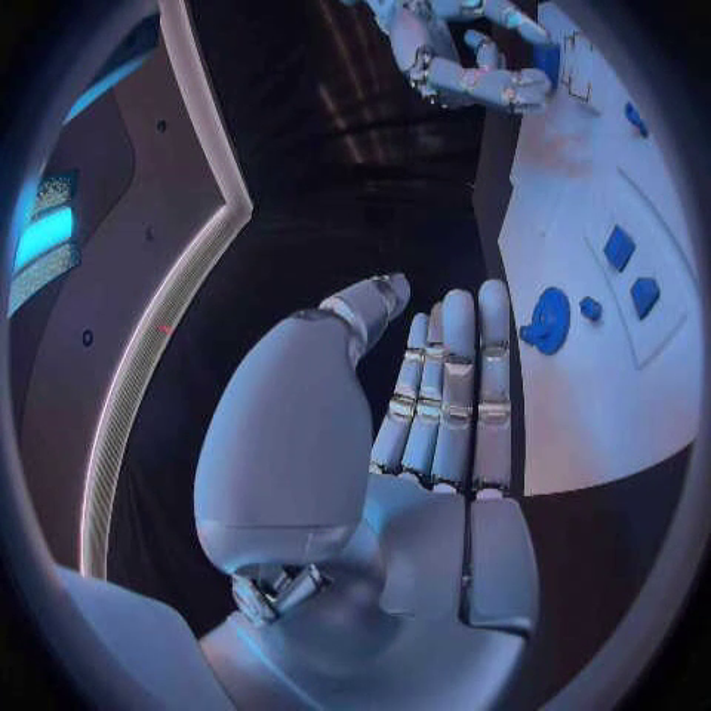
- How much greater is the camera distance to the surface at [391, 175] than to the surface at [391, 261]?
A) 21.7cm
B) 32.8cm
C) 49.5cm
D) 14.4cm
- D
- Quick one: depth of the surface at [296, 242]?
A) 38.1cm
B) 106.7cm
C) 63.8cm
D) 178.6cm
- B
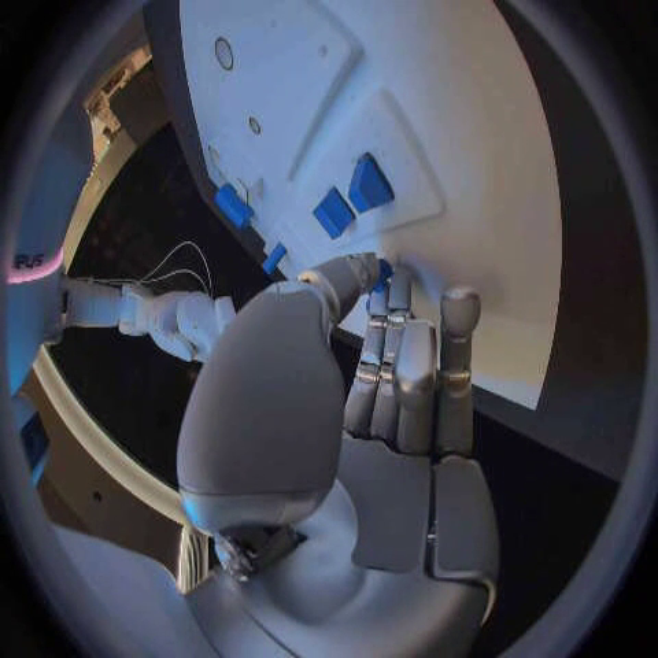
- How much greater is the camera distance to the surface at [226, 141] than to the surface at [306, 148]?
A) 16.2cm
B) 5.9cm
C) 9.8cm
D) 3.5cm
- D
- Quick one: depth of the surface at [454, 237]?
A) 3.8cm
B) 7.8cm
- B
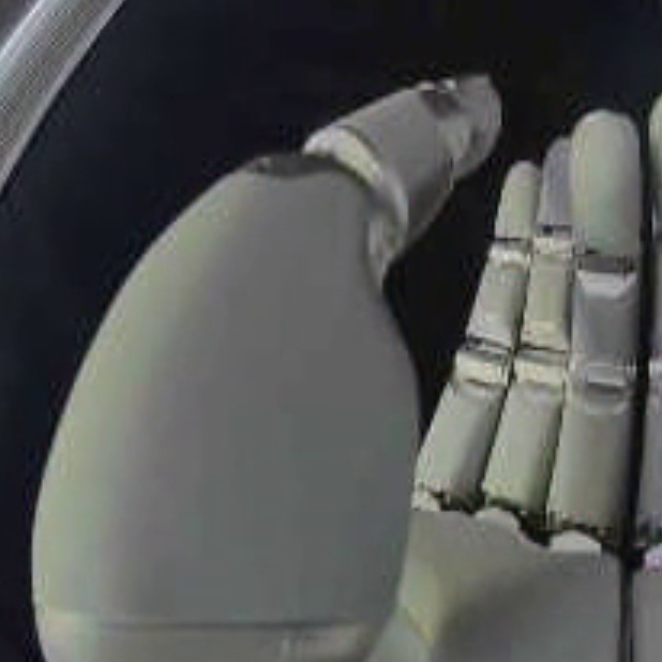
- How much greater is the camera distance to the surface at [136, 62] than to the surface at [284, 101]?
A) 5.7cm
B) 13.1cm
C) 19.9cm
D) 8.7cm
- C
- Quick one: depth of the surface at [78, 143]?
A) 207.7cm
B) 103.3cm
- B
